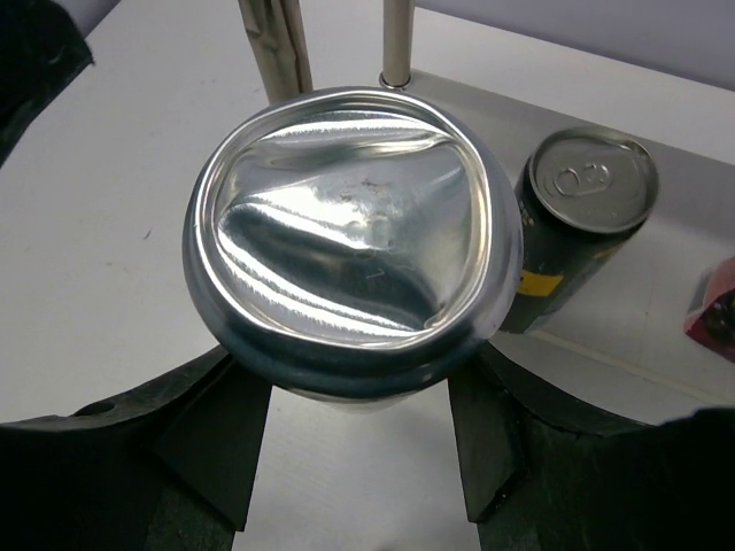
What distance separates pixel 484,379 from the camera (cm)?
about 9.4 cm

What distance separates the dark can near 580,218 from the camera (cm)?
about 18.4 cm

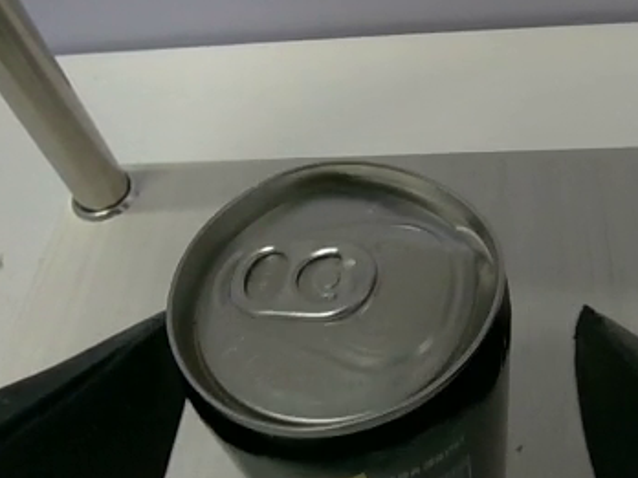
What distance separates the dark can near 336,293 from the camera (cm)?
about 11.5 cm

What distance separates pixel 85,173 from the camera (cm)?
about 32.0 cm

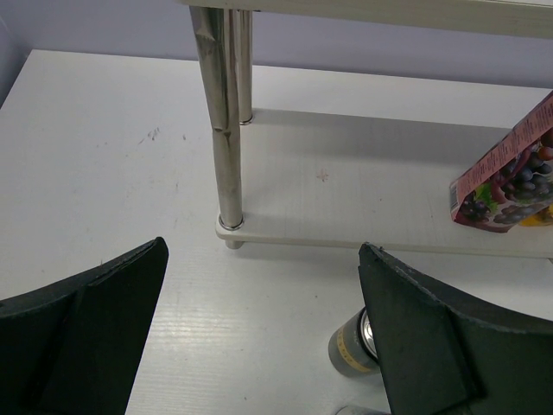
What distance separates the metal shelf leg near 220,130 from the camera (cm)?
about 24.4 cm

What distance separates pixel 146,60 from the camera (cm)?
about 59.9 cm

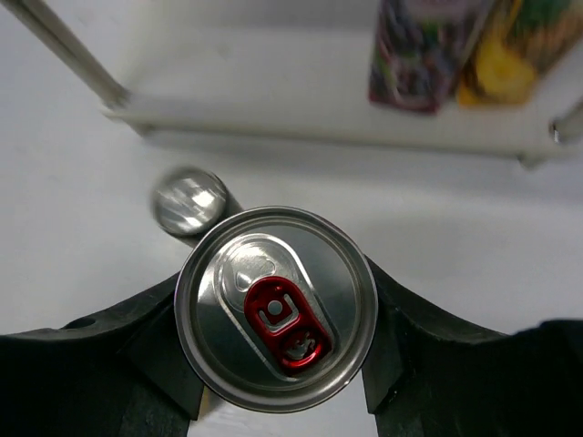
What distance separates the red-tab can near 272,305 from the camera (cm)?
about 9.4 cm

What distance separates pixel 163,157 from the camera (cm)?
about 42.4 cm

